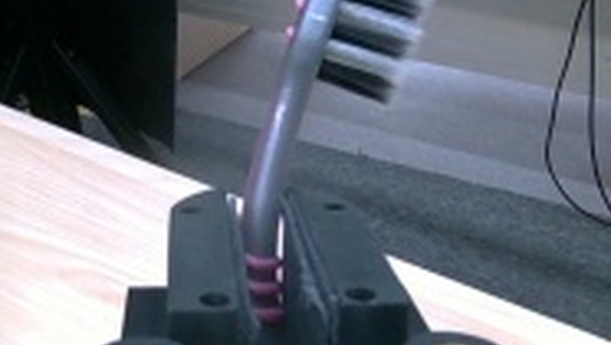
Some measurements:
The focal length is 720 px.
Input: Where along the depth axis is point (563, 27), counting from the camera (meters)? No need to be exact. Tell me briefly.
Output: The estimated depth of point (563, 27) from the camera is 1.4 metres.
Input: Tell me if point (215, 156) is nearer to the camera than 3.6 metres. Yes or no?
Output: Yes.
Input: What is the true 3D distance from point (514, 31) to point (573, 317) (meters)? No need to be exact. Tell me briefly.
Output: Measured in 3D, the distance from point (514, 31) to point (573, 317) is 0.5 metres.
Input: From where this photo was taken, how far away is point (139, 231) (meters)? No need to be exact. Tell me briefly.
Output: The distance between the lens and point (139, 231) is 0.4 metres.
Input: camera distance: point (4, 313) less than point (514, 31)? Yes or no?
Output: Yes.
Input: Find the distance between point (573, 317) and the camera. [meters] No need to be exact. Tell me briefly.
Output: In camera coordinates, point (573, 317) has a depth of 1.4 metres.
Input: From the camera, how far is point (441, 211) (meters)? No need to be exact. Tell me briefly.
Output: From the lens, point (441, 211) is about 1.6 metres away.
